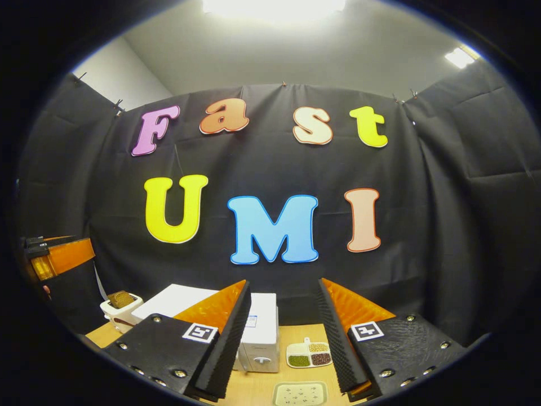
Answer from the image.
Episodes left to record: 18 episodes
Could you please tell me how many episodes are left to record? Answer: There are 18 episodes left to record.
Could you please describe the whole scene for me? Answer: Two black and orange gripper fingers reach over a light wooden surface holding a white box-like object and some pale trays or dishes. Behind them, a black cloth backdrop carries large colourful letters spelling "Fast UMI". The view is rounded and dark at the corners, with bright lights on the ceiling above.
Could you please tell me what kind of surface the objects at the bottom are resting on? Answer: They are resting on a light, wood-coloured tabletop.
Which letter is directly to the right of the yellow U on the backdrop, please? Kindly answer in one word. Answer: M
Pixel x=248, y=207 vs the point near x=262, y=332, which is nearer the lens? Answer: the point near x=262, y=332
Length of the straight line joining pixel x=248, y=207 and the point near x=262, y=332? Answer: approximately 441 mm
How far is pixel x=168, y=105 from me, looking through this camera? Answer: approximately 657 mm
